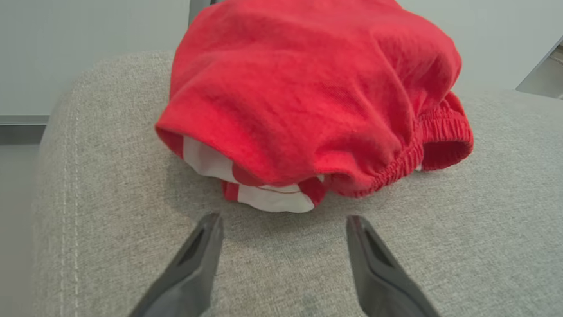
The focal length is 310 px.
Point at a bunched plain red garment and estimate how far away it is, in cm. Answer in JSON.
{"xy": [312, 83], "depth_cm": 11.0}
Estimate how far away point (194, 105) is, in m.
0.124
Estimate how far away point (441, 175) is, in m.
0.226
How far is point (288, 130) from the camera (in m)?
0.108
